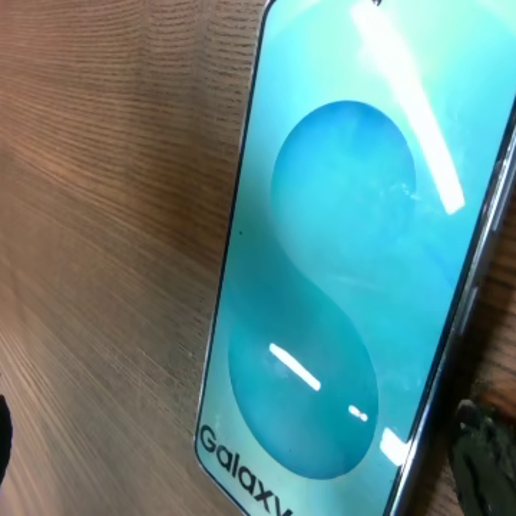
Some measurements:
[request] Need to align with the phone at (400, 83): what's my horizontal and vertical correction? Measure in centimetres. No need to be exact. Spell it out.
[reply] Right three centimetres and up six centimetres.
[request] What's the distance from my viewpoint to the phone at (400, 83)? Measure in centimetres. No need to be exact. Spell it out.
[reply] Nine centimetres.
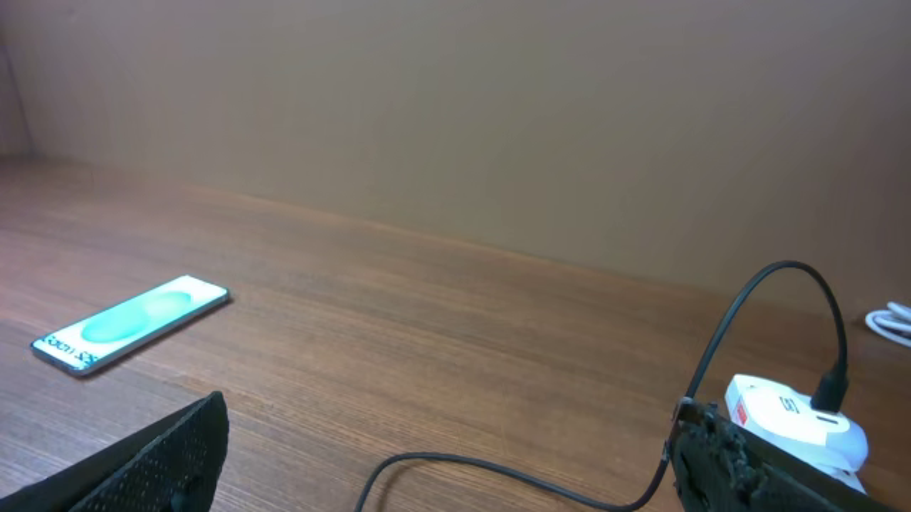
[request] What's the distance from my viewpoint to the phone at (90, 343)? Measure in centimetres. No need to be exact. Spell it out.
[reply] Thirty-seven centimetres.
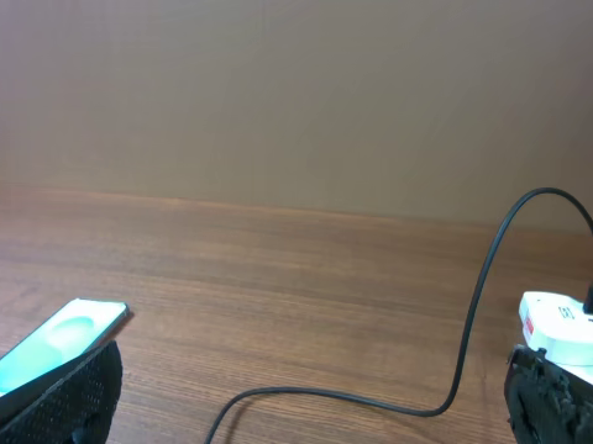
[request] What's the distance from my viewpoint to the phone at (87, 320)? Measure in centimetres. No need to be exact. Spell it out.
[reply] Thirty-eight centimetres.
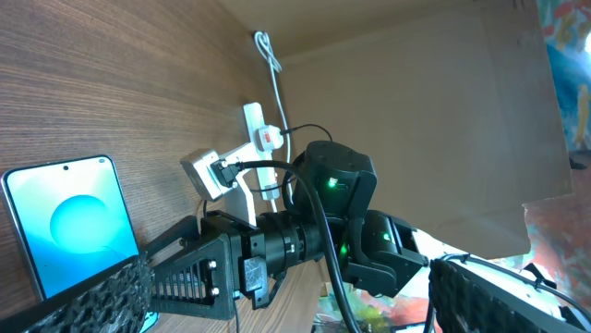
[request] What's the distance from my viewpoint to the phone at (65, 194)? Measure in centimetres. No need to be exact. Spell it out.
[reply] Twenty-one centimetres.
